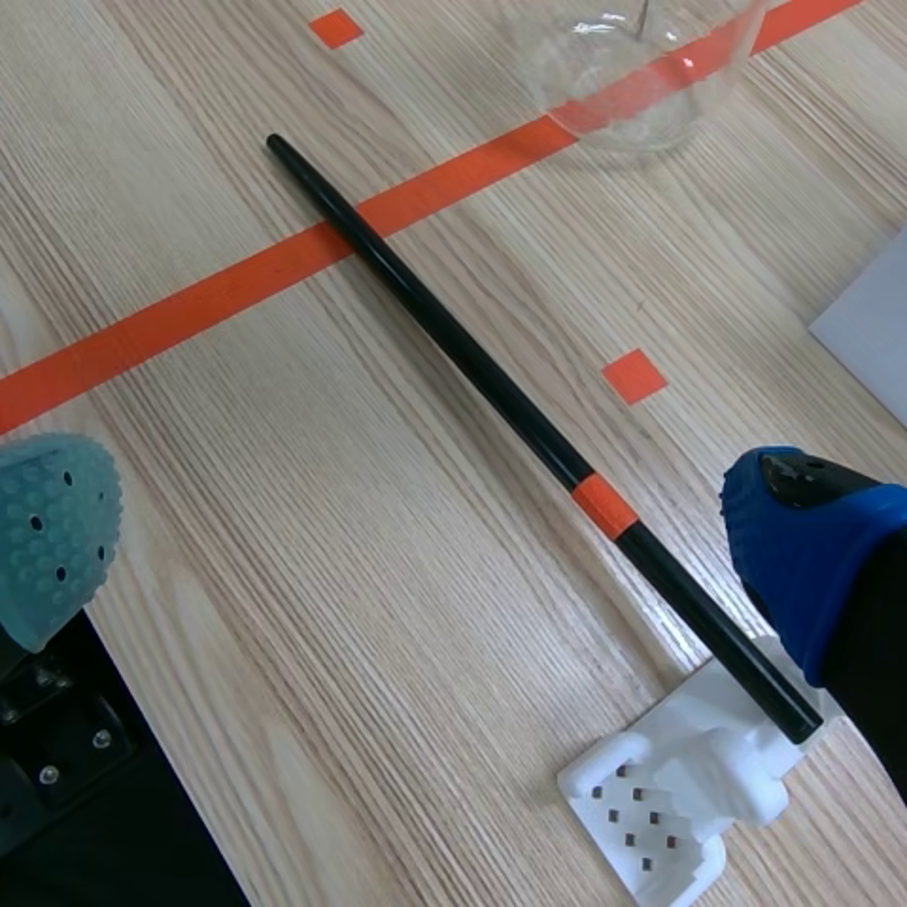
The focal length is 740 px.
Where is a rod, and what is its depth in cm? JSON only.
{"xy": [771, 690], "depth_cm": 21.8}
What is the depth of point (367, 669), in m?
0.241
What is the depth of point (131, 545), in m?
0.248
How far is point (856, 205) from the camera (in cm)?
33.8
